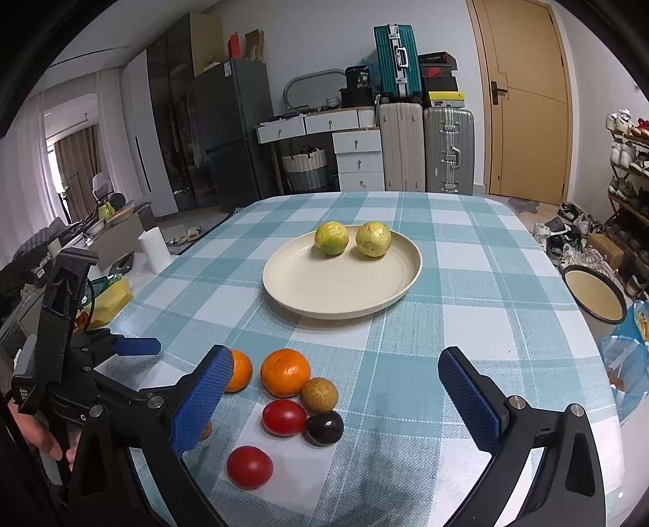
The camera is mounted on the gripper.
3D dist the blue-checked cloth @ (467,284) to the surface at (355,283): 0.14m
the paper roll distance from viewpoint: 0.57m
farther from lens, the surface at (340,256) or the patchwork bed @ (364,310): not visible
viewer distance to the cream plate: 0.30m
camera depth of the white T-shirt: white T-shirt not found
